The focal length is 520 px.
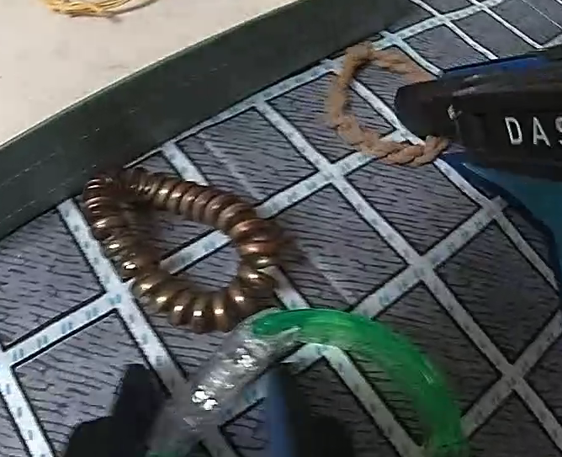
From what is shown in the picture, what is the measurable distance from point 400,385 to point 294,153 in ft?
0.28

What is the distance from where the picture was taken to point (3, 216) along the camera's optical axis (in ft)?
0.45

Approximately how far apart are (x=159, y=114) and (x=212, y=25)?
0.07 m

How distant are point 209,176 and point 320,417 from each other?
0.09 meters

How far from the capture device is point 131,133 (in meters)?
0.15

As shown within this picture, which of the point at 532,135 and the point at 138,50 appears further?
the point at 138,50

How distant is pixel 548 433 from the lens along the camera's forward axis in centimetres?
12.8

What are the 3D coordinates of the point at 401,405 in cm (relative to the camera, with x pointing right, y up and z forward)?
(3.3, -4.6, 13.0)

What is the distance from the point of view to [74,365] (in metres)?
0.12

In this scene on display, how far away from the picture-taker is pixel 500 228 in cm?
16.6

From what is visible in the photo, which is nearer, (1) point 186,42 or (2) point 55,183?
(2) point 55,183

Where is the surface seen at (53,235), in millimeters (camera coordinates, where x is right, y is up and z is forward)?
(-69, -2, 147)

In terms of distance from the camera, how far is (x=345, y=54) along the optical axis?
0.684 ft

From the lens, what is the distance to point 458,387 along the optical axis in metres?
0.13

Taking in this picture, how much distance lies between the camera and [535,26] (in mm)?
252

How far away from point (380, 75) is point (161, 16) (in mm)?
97

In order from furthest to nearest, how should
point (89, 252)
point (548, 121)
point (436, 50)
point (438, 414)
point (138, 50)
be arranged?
1. point (436, 50)
2. point (138, 50)
3. point (89, 252)
4. point (438, 414)
5. point (548, 121)
